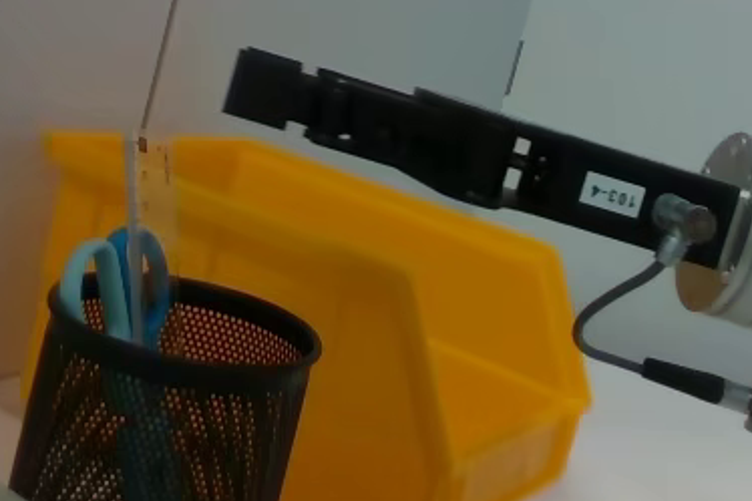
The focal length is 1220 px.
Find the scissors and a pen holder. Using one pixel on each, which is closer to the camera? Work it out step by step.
Scissors: pixel (109, 254), depth: about 37.0 cm
Pen holder: pixel (153, 451), depth: about 33.4 cm
Compare the depths: 33.4 < 37.0
Closer to the camera: pen holder
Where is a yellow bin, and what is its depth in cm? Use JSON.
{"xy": [387, 481], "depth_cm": 43.5}
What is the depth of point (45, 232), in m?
0.552
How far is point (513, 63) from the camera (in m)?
0.939
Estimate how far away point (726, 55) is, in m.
0.901
